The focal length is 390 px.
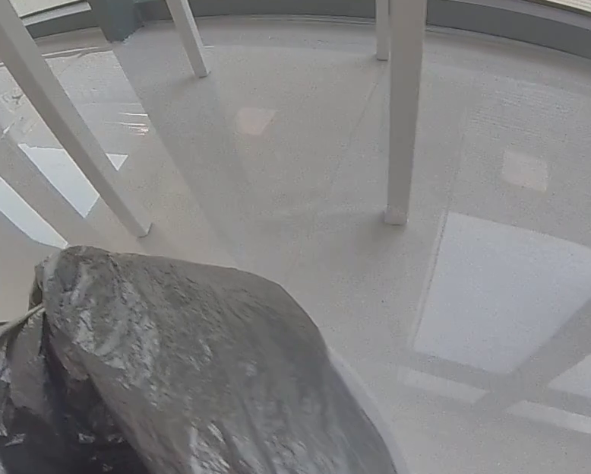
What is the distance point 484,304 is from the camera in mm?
361

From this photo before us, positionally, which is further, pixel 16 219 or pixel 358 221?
pixel 16 219

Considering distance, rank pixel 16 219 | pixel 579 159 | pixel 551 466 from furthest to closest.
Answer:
1. pixel 16 219
2. pixel 579 159
3. pixel 551 466

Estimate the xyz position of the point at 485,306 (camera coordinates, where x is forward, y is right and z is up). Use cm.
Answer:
(36.0, 19.0, -6.5)

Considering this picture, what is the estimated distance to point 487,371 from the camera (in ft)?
1.049

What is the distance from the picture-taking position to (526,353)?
0.322 meters

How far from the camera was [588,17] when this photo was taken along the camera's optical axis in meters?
0.594

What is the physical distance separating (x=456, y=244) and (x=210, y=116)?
436 mm

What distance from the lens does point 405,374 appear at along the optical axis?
13.15 inches

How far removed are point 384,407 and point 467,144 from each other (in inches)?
14.47

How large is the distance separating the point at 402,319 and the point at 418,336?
0.078 ft

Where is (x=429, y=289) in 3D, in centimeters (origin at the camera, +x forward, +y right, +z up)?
(38.2, 13.7, -5.1)

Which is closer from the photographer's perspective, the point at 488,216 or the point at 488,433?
the point at 488,433

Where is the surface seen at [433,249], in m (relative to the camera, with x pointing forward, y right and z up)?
(0.411, 0.150, -0.012)

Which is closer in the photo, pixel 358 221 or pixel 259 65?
pixel 358 221

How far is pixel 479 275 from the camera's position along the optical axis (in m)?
0.382

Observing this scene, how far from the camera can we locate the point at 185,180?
0.548 meters

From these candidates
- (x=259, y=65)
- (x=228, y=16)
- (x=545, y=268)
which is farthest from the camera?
(x=228, y=16)

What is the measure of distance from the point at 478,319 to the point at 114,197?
42.3 cm

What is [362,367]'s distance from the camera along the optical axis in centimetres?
34.6

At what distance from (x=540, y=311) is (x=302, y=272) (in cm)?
25.3

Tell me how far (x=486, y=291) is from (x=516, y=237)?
0.281 feet

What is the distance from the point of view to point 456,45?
0.663 m
